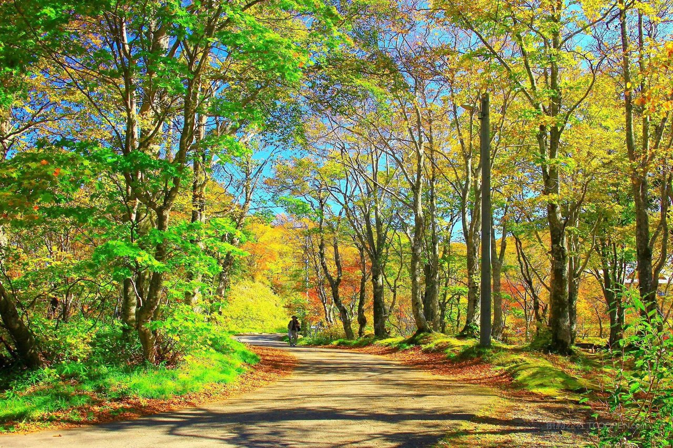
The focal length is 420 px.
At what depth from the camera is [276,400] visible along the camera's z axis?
24.0 ft

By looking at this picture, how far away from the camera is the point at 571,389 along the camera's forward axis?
293 inches

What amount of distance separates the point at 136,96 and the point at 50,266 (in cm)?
352

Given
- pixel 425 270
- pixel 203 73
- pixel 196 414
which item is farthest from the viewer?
pixel 425 270

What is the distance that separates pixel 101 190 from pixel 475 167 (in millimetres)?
15635

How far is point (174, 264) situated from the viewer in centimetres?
699

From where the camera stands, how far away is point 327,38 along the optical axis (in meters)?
8.05

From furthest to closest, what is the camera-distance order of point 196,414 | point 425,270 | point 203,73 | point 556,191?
point 425,270
point 556,191
point 203,73
point 196,414

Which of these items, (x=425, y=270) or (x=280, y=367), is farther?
(x=425, y=270)

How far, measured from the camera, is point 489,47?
10133mm

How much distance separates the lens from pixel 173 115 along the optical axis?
8930 mm

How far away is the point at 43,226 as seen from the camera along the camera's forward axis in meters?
8.80

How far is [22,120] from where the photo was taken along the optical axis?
1109cm

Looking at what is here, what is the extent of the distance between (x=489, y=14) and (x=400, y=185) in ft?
46.8

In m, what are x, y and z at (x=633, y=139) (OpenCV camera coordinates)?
(9.01, -2.55, 12.78)

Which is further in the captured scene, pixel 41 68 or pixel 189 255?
pixel 41 68

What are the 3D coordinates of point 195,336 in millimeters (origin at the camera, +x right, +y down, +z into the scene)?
(-2615, 2094, 7801)

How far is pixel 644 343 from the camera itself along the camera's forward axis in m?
3.17

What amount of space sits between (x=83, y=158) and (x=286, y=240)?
27.8 m

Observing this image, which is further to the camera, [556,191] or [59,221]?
[556,191]

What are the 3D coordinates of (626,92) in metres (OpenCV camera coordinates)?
(7.86, -3.58, 11.42)

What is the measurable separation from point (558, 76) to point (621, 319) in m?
7.06

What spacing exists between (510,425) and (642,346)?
104 inches
